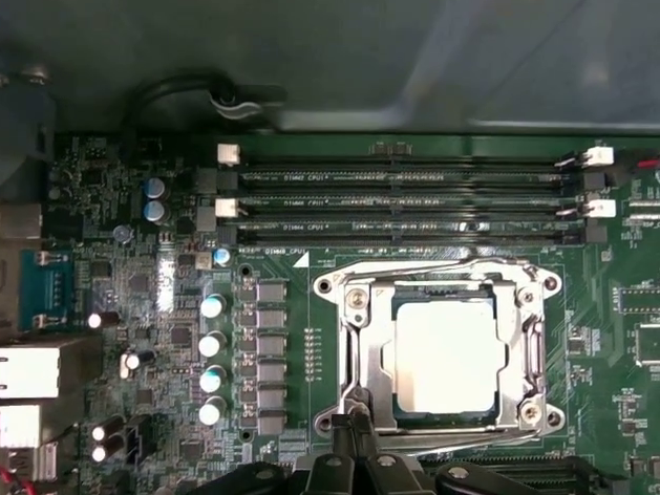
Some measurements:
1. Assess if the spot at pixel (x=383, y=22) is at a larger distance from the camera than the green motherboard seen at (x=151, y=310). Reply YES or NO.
NO
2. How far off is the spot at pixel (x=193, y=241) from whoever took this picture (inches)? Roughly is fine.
7 inches
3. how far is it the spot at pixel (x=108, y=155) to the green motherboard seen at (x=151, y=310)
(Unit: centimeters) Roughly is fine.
7 centimeters
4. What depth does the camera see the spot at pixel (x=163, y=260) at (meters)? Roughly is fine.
0.17 meters
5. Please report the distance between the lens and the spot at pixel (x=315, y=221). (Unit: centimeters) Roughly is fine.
17 centimeters
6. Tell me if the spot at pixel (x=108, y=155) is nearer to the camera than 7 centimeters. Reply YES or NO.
NO
